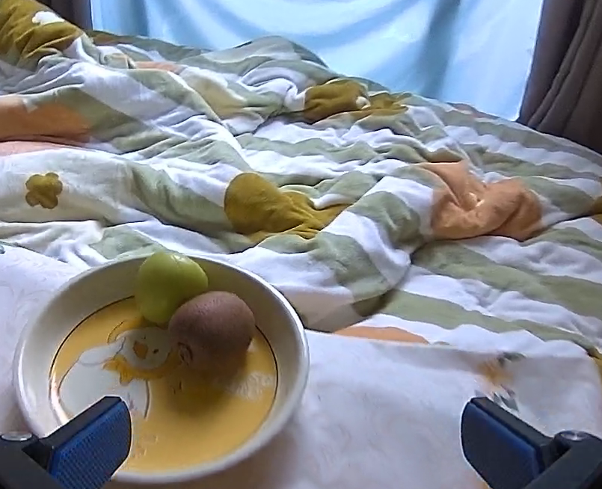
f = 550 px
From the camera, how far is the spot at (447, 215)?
85.5 centimetres.
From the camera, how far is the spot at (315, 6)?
144.8 centimetres.
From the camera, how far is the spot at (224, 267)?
42.3 centimetres.
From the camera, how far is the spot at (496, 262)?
82.9 centimetres.
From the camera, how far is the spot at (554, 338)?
65.5 centimetres.
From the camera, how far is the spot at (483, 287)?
78.7 centimetres.
